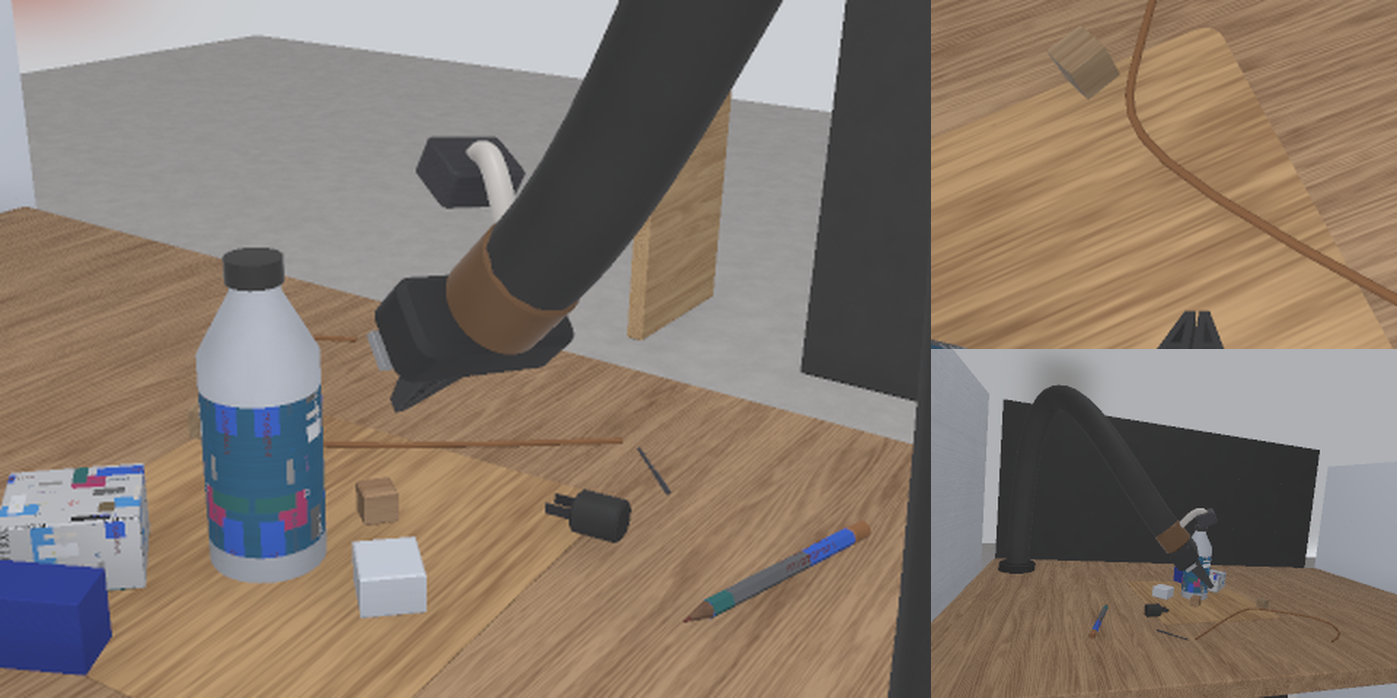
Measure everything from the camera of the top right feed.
how far between the cube located at (1084, 62) and the surface at (956, 306) -> 110 millimeters
how far between the surface at (985, 248) and the surface at (1375, 135) -> 165 millimeters
how far between the surface at (1002, 100) and the surface at (1325, 25) -> 155 millimeters
how far between the surface at (1252, 129) and the surface at (1002, 200) -> 110 millimeters
Check: the surface at (1325, 25) nearer than 100 millimeters to camera? -> no
